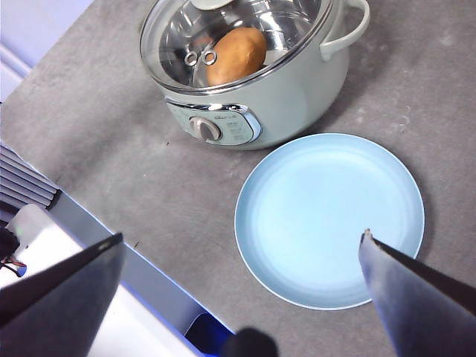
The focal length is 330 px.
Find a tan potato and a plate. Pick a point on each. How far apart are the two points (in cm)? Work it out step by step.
Tan potato: at (240, 50), depth ≈ 40.3 cm
Plate: at (324, 187), depth ≈ 39.6 cm
Difference in the image plane ≈ 19.2 cm
Depth difference = 40.3 − 39.6 = 0.7 cm
Total distance = √(difference in the image plane² + depth difference²) = √(19.2² + 0.7²) = 19.2 cm
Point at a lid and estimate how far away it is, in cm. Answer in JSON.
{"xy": [179, 33], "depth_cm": 45.9}
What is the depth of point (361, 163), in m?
0.390
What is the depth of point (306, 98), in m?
0.377
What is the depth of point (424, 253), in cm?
33.5
